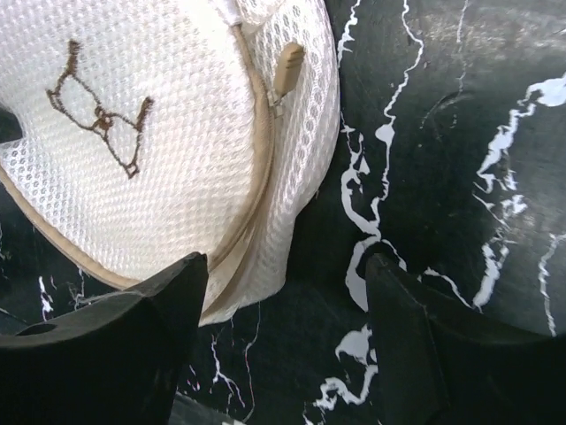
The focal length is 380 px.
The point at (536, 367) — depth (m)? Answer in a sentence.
In this image, the depth of the point at (536, 367) is roughly 0.045m.
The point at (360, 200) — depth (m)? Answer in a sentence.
In this image, the depth of the point at (360, 200) is roughly 0.157m.
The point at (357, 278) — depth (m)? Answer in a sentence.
In this image, the depth of the point at (357, 278) is roughly 0.167m.
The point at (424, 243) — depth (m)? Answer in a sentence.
In this image, the depth of the point at (424, 243) is roughly 0.150m.
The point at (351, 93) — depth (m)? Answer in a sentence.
In this image, the depth of the point at (351, 93) is roughly 0.147m.
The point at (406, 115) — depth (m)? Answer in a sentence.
In this image, the depth of the point at (406, 115) is roughly 0.141m.
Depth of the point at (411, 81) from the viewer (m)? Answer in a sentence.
From where the picture was taken, the point at (411, 81) is about 0.137m away.
